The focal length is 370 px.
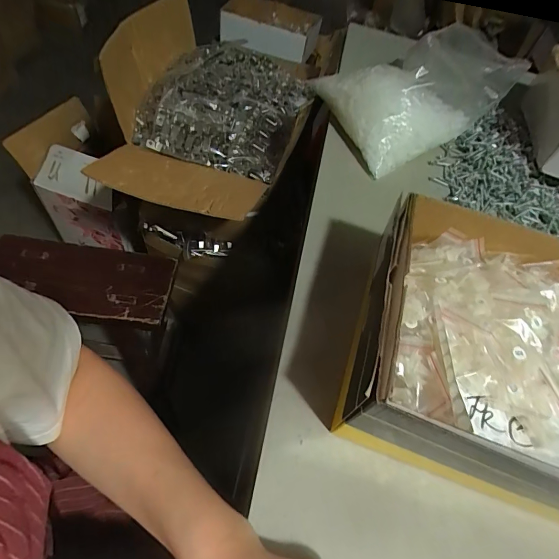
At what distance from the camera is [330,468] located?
30.8cm

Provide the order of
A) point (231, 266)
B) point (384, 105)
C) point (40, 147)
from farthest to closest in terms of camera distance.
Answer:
1. point (40, 147)
2. point (231, 266)
3. point (384, 105)

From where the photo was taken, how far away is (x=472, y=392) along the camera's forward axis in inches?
11.13

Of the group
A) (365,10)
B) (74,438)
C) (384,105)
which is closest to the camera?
(74,438)

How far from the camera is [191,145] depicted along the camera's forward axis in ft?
2.30

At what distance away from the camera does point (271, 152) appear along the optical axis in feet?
2.30

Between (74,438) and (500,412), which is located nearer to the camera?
(500,412)

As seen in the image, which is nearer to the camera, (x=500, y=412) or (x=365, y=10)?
(x=500, y=412)

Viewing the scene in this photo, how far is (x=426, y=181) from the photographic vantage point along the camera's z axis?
0.54 m

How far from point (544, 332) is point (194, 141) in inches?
24.48

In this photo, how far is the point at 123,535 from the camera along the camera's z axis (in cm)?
40.3

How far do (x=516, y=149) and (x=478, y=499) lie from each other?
1.567 feet

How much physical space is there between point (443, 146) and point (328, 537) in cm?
53.9

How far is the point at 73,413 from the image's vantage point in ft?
1.02

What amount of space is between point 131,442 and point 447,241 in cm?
32.4

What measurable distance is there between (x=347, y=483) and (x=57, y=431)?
0.24 m

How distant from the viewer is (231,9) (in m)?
1.05

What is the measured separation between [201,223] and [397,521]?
0.66 m

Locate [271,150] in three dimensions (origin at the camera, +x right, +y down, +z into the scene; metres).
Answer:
(-0.015, -0.242, 0.701)

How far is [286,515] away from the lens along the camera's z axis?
28.6 centimetres

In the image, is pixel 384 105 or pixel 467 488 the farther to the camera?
pixel 384 105

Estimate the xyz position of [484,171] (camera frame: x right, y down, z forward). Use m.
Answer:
(0.295, -0.155, 0.538)

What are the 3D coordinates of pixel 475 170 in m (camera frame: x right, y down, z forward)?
(0.286, -0.158, 0.544)
